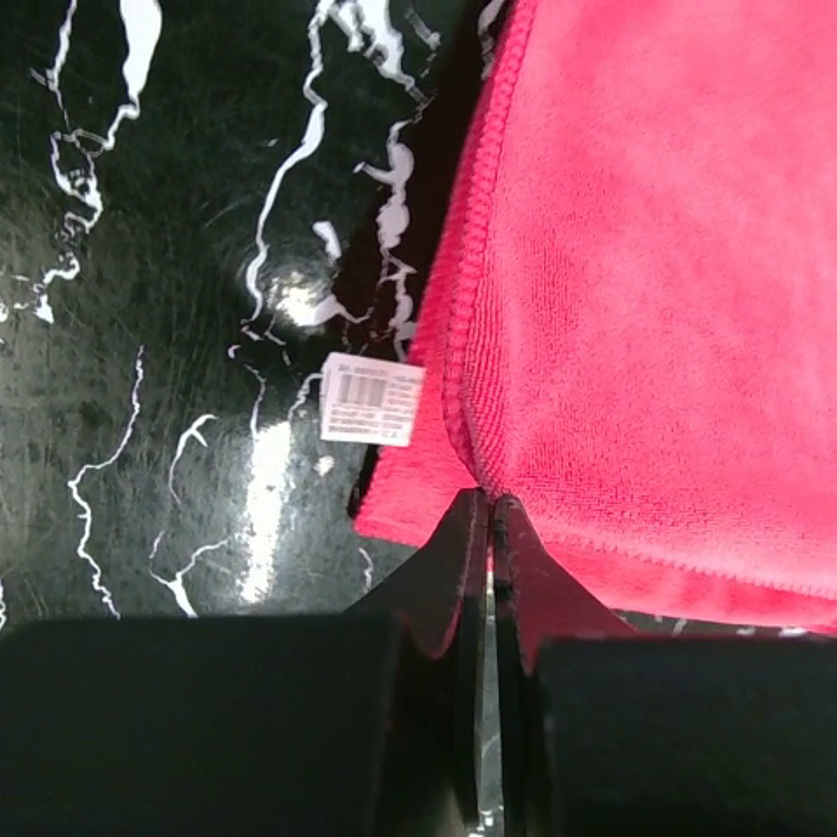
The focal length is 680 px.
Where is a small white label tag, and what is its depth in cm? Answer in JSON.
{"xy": [368, 396], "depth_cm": 21.1}
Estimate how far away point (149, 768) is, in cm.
3.0
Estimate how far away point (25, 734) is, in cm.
3.1
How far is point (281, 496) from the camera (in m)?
0.209
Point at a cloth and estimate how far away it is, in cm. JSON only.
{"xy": [748, 227], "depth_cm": 21.7}
